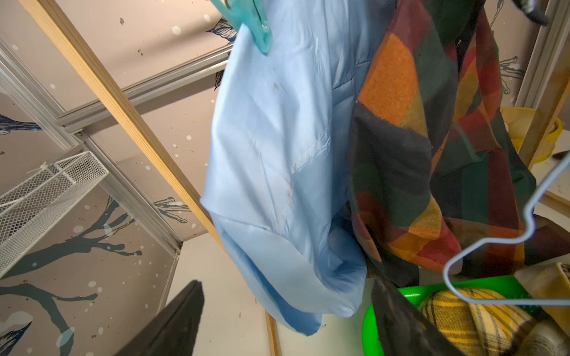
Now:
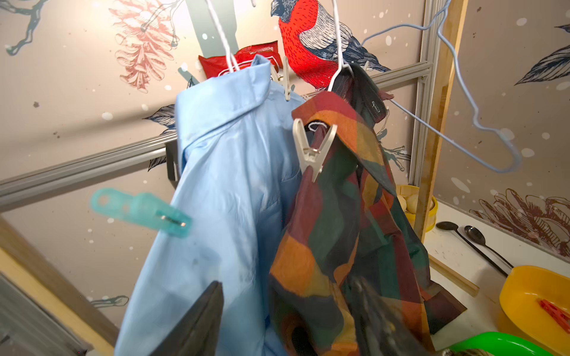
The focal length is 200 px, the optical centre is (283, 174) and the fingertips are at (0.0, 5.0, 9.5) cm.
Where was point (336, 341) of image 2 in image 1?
[414, 224]
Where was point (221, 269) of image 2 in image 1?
[298, 113]
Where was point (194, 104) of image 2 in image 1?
out of view
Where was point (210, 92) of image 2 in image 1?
out of view
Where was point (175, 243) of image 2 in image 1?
[256, 56]
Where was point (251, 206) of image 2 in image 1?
[329, 61]
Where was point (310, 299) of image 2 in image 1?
[405, 131]
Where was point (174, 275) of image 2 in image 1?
[258, 86]
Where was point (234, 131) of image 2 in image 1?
out of view
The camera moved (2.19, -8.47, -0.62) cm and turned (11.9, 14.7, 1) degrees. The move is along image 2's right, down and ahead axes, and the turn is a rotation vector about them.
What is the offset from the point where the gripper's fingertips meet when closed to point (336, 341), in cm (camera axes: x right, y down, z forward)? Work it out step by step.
Same point in image 1: (414, 224)
Lens distortion: small, but non-square pixels can throw off triangulation
Estimated depth ~ 21.7 cm
Right of the camera ~ 5.7 cm
Down from the camera ~ 17.0 cm
Offset = (right, down, depth) - fingertips = (5.7, 17.0, 21.7) - (0.0, 5.0, 9.5) = (5.7, 12.0, 12.2) cm
Between the fingers? no
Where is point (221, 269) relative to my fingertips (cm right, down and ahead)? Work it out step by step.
Same point in image 1: (298, 113)
Lens distortion: small, but non-square pixels can throw off triangulation
Estimated depth ~ 16.5 cm
Right of the camera ~ -5.1 cm
Down from the camera ~ 7.4 cm
Offset = (right, down, depth) - fingertips = (-5.1, 7.4, 16.5) - (0.0, 5.0, 9.5) = (-5.1, 2.4, 7.0) cm
Between the fingers? no
